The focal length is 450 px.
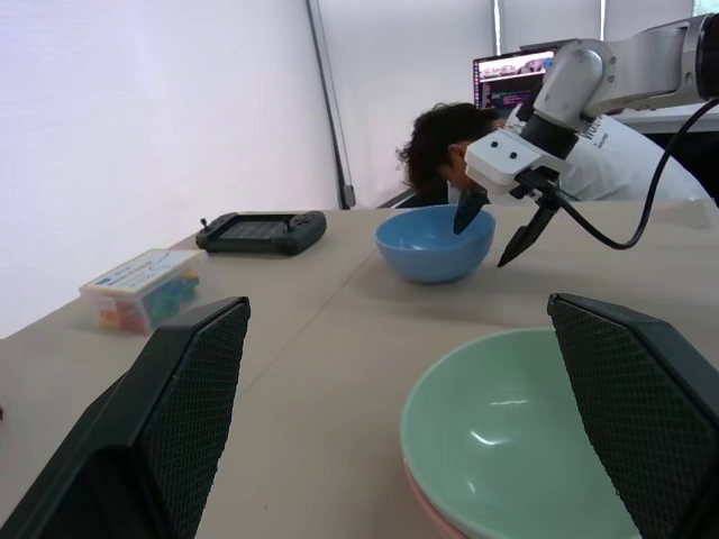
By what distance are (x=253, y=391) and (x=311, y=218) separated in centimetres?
35.2

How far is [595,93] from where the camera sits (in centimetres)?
34.5

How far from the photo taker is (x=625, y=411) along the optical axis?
7.4cm

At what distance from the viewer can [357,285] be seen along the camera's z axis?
1.690 feet

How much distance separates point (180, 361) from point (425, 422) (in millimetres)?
198

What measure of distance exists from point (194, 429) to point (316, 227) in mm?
607

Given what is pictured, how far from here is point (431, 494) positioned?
182mm

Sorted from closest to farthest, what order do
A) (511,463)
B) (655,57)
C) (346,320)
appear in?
(511,463) → (655,57) → (346,320)

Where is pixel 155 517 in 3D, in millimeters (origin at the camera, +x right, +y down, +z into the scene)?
(-28, 34, 61)

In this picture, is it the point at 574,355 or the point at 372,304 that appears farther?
the point at 372,304

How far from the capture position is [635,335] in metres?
0.07

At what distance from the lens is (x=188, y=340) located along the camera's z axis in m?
0.07

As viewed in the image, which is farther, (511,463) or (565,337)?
(511,463)

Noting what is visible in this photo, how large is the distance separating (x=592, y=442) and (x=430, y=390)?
0.561 ft

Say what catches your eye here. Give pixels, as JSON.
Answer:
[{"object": "lit monitor", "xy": [515, 72]}, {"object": "person", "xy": [445, 158]}]

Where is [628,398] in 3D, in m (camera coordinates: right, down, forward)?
(0.045, 0.021, 0.073)

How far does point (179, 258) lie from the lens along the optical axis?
1.797 feet

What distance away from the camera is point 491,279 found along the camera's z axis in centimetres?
46.5
